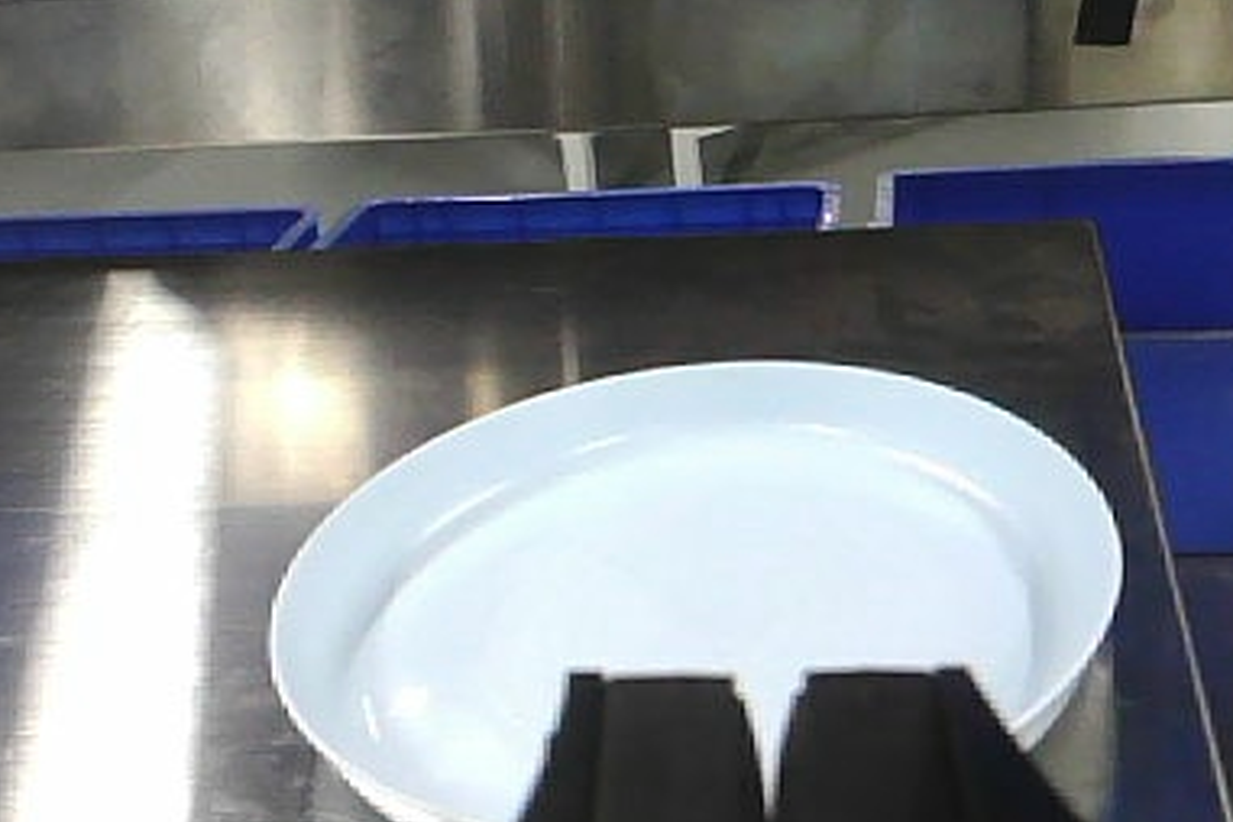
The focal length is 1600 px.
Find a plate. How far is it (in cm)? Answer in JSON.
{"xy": [758, 525], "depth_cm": 39.7}
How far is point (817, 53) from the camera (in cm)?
54.4
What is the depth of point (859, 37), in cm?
54.1
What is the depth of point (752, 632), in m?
0.357
